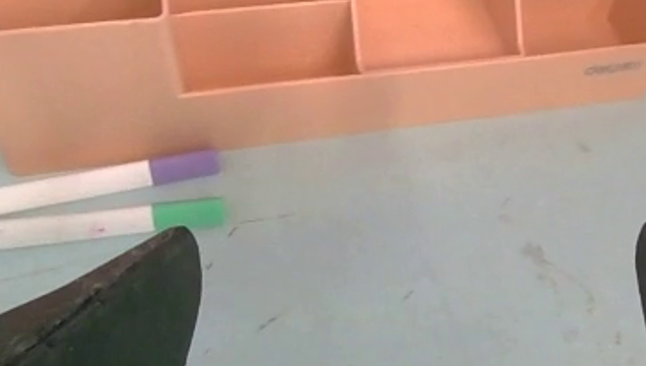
Which is the far one, the spot at (167, 308) or the spot at (421, 297)?
A) the spot at (421, 297) B) the spot at (167, 308)
Answer:
A)
Is the spot at (203, 75) at less than 80 cm from the camera?
A) Yes B) No
Answer:
A)
Depth-wise, the spot at (132, 23) or the spot at (355, 244): which comes first?
A) the spot at (132, 23) B) the spot at (355, 244)
Answer:
A)
How far away from the viewer does the spot at (549, 173) sit?
A) 143.7 cm B) 91.3 cm C) 36.9 cm D) 58.1 cm
Answer:
C)
How distant is the spot at (132, 23) from the spot at (549, 173)?
A) 62.9 cm B) 29.8 cm C) 20.5 cm D) 43.3 cm
Answer:
C)
i need the depth for the spot at (469, 4)
A) 21.1 cm B) 39.5 cm C) 11.2 cm D) 6.0 cm
Answer:
B)
